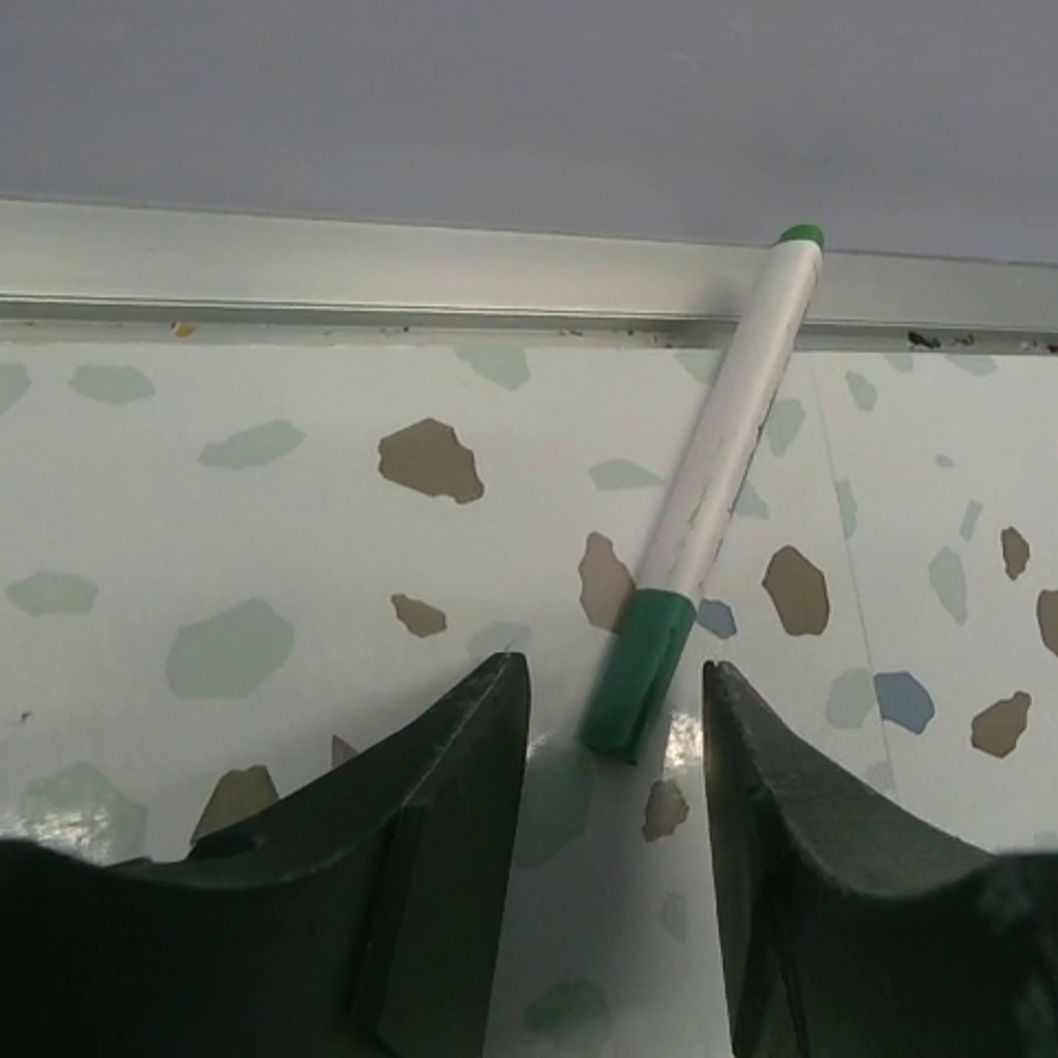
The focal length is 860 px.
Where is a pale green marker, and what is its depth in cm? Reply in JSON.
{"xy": [657, 622], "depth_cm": 15.9}
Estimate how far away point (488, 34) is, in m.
0.150
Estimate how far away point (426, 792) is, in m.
0.087
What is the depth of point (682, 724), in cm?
16.3
